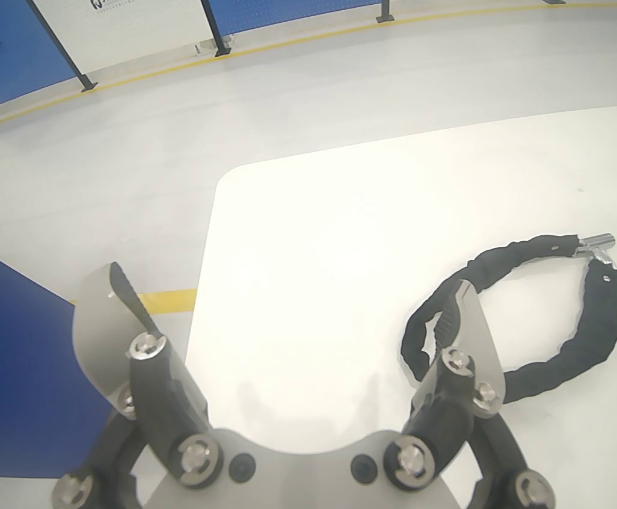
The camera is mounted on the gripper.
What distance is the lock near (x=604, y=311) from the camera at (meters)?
0.265 m
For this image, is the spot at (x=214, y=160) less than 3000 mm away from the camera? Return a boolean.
True
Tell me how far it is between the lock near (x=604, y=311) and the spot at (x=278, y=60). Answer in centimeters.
279.6 cm
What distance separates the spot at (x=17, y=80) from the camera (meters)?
2.811 m
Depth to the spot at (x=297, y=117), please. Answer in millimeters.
1847 mm
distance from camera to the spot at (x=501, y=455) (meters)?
0.070 m
